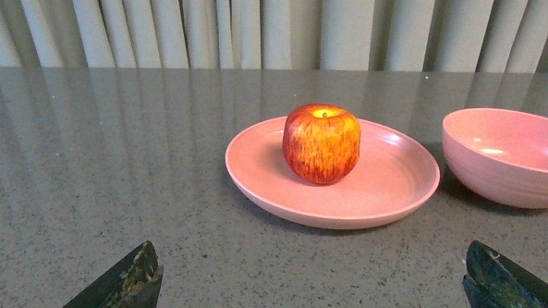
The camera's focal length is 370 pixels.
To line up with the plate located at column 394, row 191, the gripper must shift right.
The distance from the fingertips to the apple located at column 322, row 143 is 8.3 inches.
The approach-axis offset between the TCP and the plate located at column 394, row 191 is 7.8 inches.
